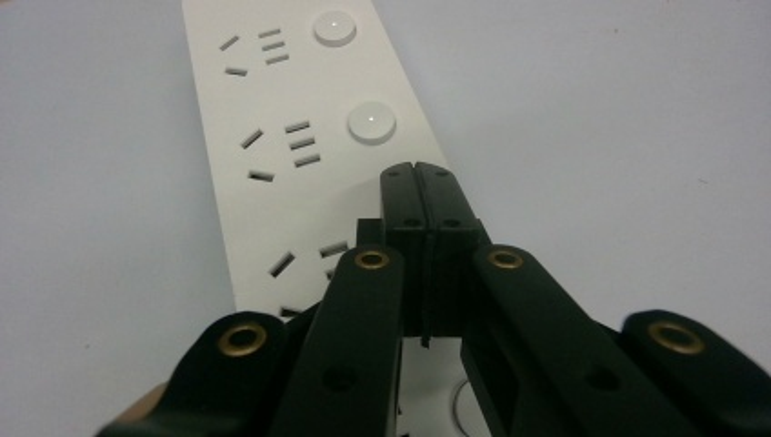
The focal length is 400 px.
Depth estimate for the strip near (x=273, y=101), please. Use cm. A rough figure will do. 13 centimeters
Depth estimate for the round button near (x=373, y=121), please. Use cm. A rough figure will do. 13 centimeters
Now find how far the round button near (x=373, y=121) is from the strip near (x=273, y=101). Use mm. 35 millimeters
